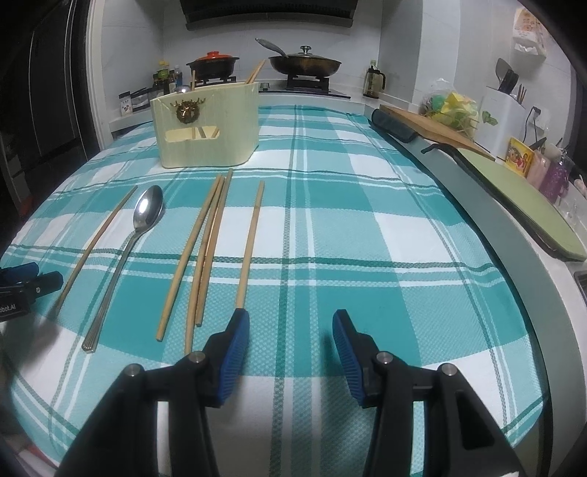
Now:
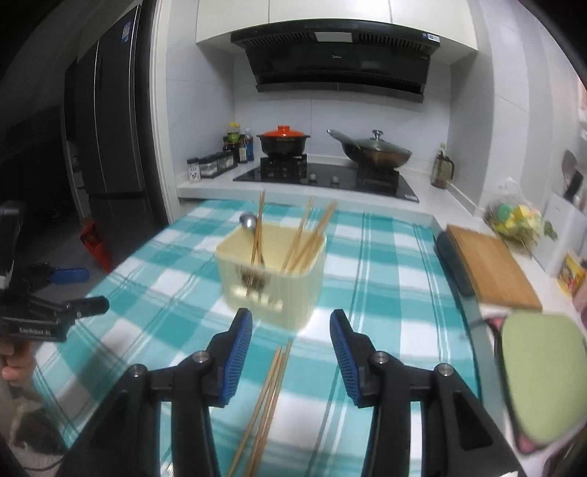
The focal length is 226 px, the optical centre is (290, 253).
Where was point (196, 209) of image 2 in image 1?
[129, 132]
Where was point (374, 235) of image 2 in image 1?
[308, 118]
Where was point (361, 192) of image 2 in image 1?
[291, 93]
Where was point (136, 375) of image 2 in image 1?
on the gripper
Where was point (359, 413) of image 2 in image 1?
[328, 214]
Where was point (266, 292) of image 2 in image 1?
[201, 119]
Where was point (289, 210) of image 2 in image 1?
hidden
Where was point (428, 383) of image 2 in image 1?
on the gripper
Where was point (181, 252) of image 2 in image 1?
[116, 155]
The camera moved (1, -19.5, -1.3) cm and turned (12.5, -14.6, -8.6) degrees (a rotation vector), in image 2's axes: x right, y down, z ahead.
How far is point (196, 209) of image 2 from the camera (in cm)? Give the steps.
Match in image 1: (129, 132)
Lens distortion: too large to triangulate
Depth ≈ 79.5 cm
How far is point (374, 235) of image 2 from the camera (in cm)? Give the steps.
Match in image 1: (308, 118)
Lens distortion: too large to triangulate
Depth ≈ 61.8 cm
